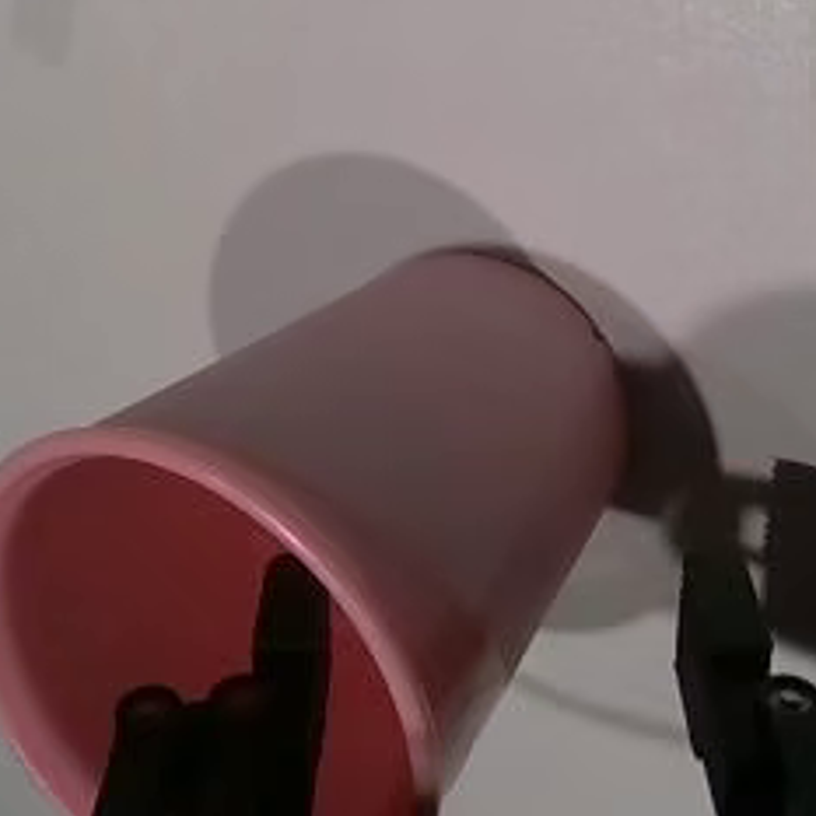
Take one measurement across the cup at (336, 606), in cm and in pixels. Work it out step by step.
Physical span ≈ 5.8 cm
Endpoints: (217, 360), (435, 808)
Span in the image = √((435 - 217)² + (808 - 360)²) = 498 px
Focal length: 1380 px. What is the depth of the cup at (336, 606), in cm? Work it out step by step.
Distance = focal length · physical span / span in the image = 1380 · 5.8 / 498 = 16.1 cm
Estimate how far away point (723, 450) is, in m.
0.207
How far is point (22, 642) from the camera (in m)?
0.175
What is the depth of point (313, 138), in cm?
22.5
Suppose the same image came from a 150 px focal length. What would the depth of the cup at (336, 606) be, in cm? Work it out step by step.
Distance = focal length · physical span / span in the image = 150 · 5.8 / 498 = 1.7 cm
